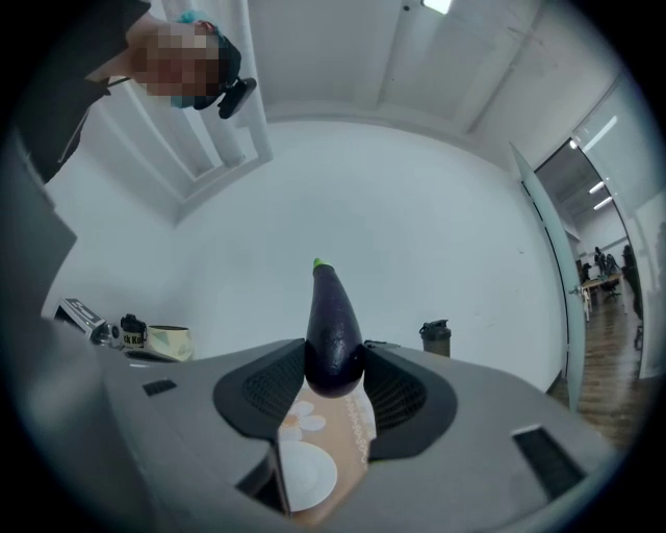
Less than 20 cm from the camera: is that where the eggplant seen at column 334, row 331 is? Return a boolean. true
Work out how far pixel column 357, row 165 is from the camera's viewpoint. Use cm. 85 cm
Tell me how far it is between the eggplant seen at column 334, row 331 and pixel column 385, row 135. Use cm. 146 cm
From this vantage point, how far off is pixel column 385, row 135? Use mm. 1003 mm
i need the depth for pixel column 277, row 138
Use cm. 90 cm
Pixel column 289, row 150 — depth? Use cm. 86 cm
